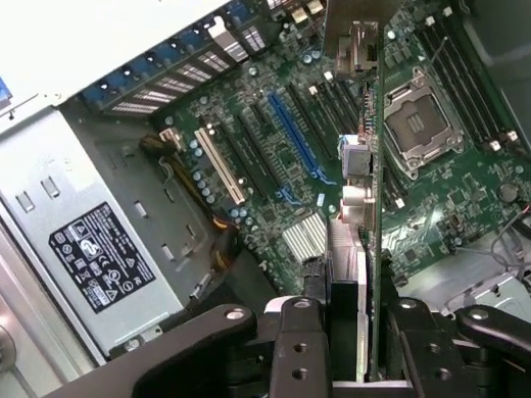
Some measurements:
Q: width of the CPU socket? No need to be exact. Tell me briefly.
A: I'd say 0.07 m.
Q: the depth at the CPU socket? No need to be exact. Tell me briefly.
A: About 0.42 m.
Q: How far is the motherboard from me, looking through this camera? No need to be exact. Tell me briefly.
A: I'd say 0.42 m.
